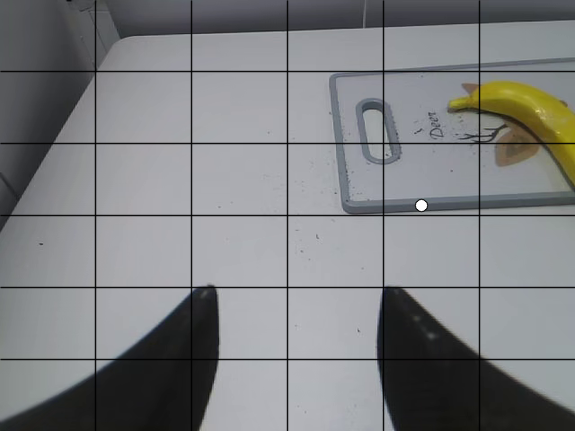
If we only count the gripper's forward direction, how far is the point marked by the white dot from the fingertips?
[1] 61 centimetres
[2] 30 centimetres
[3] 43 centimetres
2

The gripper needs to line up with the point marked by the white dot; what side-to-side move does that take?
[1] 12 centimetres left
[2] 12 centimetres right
2

